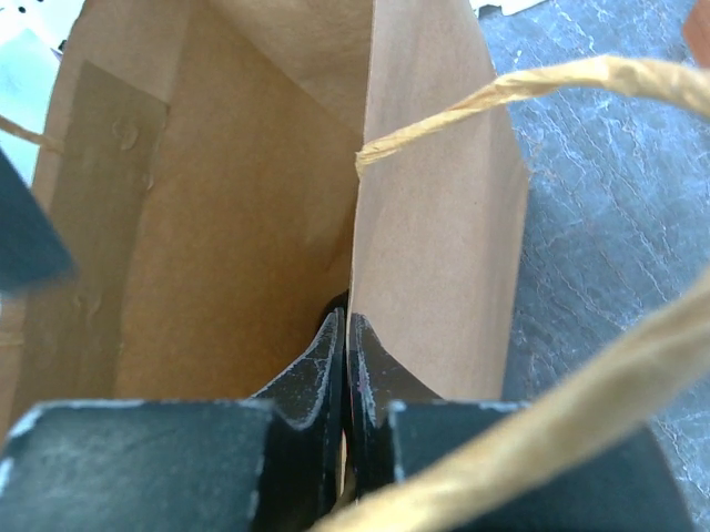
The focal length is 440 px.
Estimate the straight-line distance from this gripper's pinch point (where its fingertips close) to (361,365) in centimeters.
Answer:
4.8

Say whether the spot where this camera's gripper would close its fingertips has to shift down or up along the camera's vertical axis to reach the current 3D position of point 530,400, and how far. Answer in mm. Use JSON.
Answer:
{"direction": "down", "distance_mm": 91}

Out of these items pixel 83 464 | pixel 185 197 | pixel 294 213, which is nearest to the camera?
pixel 83 464

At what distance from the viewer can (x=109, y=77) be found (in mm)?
177

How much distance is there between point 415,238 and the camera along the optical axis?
171 millimetres

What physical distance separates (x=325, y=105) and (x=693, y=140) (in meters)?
0.30

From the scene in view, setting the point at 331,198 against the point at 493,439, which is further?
the point at 331,198

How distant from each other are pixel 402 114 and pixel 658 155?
1.002 ft

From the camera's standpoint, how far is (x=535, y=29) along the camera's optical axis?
1.326ft

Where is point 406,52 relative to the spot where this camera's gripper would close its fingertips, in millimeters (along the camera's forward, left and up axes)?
(8, -21, 99)

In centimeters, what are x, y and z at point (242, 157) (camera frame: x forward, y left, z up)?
(24.8, 6.3, 6.3)

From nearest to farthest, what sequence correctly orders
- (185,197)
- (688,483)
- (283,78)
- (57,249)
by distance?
(57,249) → (185,197) → (283,78) → (688,483)

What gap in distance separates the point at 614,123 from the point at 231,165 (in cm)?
32.5

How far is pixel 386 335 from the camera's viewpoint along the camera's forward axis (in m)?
0.16

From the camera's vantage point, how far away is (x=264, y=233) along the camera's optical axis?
0.895 feet

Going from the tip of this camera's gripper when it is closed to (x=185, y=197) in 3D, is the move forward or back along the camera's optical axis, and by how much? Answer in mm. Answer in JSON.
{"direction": "forward", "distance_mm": 72}

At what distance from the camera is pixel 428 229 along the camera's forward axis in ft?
0.59

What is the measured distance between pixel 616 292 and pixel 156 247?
34.1cm

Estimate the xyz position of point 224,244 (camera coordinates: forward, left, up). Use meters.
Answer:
(0.248, 0.073, 0.013)

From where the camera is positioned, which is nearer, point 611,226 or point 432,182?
point 432,182

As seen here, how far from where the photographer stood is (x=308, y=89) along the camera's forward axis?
0.871 ft

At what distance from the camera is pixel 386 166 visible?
0.508 feet

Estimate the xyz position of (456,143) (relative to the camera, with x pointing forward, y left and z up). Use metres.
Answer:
(0.193, -0.046, 0.055)

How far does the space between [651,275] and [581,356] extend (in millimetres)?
84

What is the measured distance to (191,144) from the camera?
0.22 m

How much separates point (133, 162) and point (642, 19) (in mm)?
426
